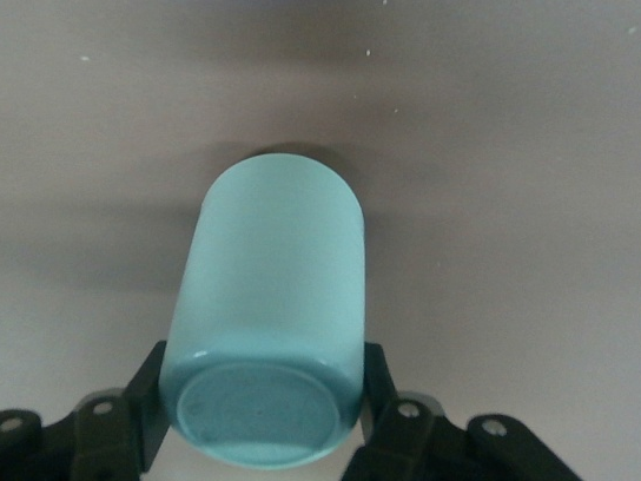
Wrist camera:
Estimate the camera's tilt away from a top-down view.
35°.
